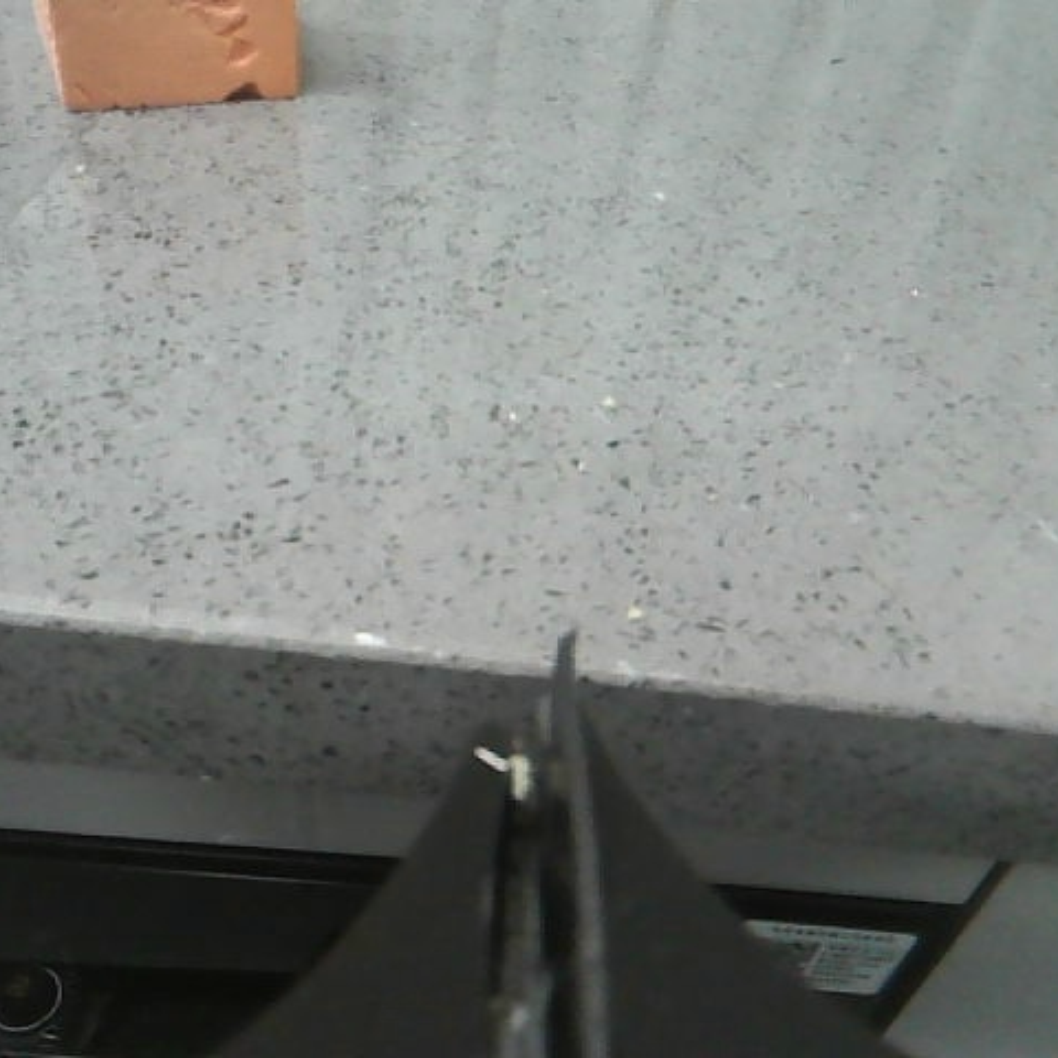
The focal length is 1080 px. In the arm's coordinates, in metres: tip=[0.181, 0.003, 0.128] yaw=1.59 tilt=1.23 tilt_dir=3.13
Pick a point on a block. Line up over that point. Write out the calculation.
Block: at (122, 54)
Spot straight below the gripper: (528, 925)
Gap right in the picture ≈ -0.106 m
Gap up in the picture ≈ 0.223 m
Picture right, in the arm's axes = (cos(yaw), sin(yaw)) = (cos(1.59), sin(1.59)) = (-0.019, 1.000)
Picture up, in the arm's axes = (-sin(yaw), cos(yaw)) = (-1.000, -0.019)
Move = gap right * picture right + gap up * picture up = -0.106 * (-0.019, 1.000) + 0.223 * (-1.000, -0.019) = (-0.221, -0.110) m
Goal = tip + move = (0.181, 0.003) + (-0.221, -0.110) = (-0.040, -0.107) m
Distance to move = sqrt((-0.221)^2 + (-0.110)^2) = 0.247 m
Lined up to begin with (within 0.02 m)? 0.247 >= 0.02, so no
